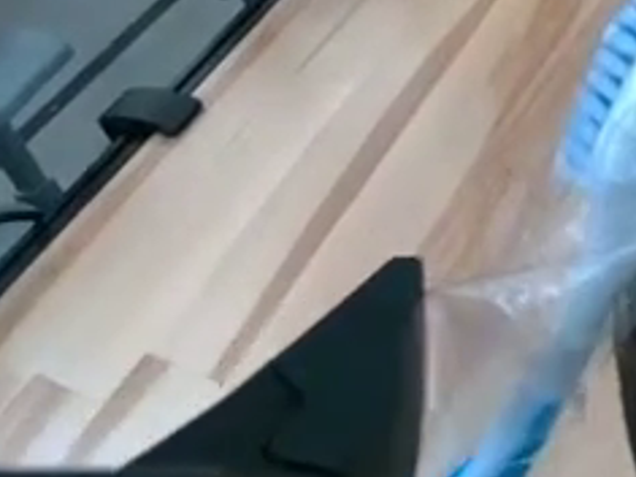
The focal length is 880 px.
The z-distance from the camera to the spot at (x=377, y=340) is 82mm.
The actual distance between the spot at (x=369, y=128) and the spot at (x=585, y=60) is close to 109mm.
The depth of the spot at (x=369, y=128) is 424mm.
The camera is separated from the spot at (x=585, y=60) by 401mm.
The spot at (x=393, y=369) is at a depth of 78mm.
The distance from the camera to the spot at (x=212, y=272) is 397mm.
From the lens, the spot at (x=253, y=313) is about 372mm away.
